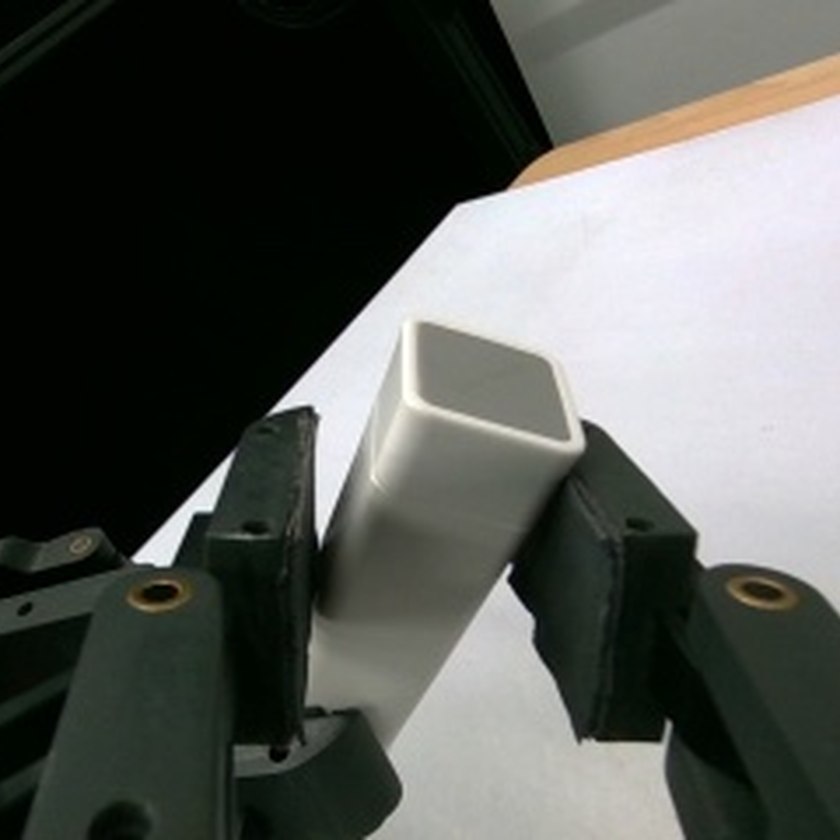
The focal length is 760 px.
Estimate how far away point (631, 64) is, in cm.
153.3
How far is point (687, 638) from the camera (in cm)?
7.1
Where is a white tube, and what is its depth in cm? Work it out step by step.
Pixel: (474, 442)
Opposite edges: (337, 500), (504, 564)
Size in the image = √((504 − 337)² + (564 − 500)²) = 179 px
Actual size ≈ 2.1 cm
Distance from the camera = focal length × actual size ÷ size in the image = 760 × 2.1 ÷ 179 = 8.9 cm
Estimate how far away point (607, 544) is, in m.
0.07
